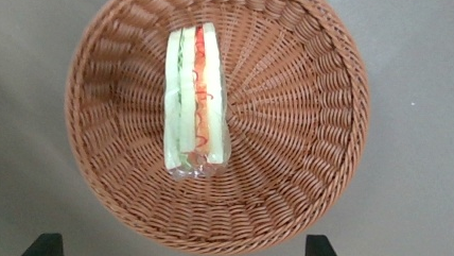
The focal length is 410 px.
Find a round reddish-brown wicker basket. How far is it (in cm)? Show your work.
Pixel: (292, 61)
Edge pixels: (66, 106), (368, 106)
Span in the image = 368 - 66 = 302 px
Actual span ≈ 29.1 cm
Distance from the camera = focal length · actual span / span in the image = 410 · 29.1 / 302 = 39.5 cm
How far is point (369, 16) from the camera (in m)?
0.427
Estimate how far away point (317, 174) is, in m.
0.426
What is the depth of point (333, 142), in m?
0.418
